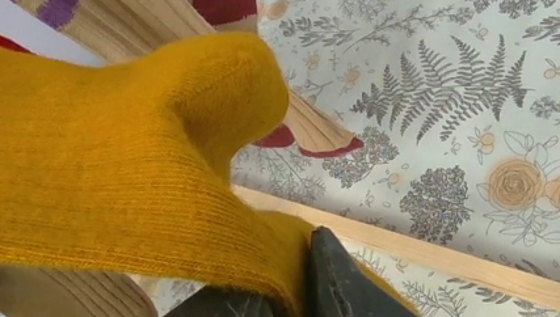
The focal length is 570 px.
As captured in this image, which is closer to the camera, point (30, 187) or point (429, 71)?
point (30, 187)

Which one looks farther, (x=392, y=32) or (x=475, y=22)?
(x=392, y=32)

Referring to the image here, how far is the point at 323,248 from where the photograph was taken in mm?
121

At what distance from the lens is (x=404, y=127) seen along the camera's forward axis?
482mm

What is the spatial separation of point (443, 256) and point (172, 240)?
0.33 metres

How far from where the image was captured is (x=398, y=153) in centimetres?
47.5

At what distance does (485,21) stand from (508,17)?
0.02m

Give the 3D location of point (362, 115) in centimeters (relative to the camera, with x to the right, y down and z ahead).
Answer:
(7.5, -3.8, 51.4)

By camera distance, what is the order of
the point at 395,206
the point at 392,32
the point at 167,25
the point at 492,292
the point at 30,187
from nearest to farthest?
the point at 30,187
the point at 167,25
the point at 492,292
the point at 395,206
the point at 392,32

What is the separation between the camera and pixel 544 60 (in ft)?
1.40

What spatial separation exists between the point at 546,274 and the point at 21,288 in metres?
0.32

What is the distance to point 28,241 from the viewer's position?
10.0 centimetres

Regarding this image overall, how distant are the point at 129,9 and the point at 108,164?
18.3cm

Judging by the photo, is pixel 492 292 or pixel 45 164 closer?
pixel 45 164

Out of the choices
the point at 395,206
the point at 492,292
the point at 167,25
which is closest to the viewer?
the point at 167,25

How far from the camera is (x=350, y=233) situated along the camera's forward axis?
17.65 inches

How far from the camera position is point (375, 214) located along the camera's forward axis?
46.7 centimetres

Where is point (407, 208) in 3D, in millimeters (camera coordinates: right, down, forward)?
(102, 41, 450)

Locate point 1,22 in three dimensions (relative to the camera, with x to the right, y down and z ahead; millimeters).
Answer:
(-366, -178, 758)

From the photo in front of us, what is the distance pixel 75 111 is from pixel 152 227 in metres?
0.04

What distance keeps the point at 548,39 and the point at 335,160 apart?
0.20 metres

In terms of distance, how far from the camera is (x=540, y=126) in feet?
1.34

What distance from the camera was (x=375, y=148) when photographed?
0.49 m
